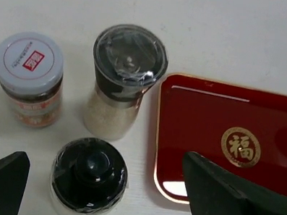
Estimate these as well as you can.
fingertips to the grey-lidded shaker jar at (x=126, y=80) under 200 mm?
Yes.
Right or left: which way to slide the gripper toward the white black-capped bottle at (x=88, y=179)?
Left.
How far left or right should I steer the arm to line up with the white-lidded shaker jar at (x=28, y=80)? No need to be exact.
70 mm left.
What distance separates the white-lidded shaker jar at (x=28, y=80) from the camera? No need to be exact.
247 mm.
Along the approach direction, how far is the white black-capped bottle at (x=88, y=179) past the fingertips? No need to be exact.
9 mm.
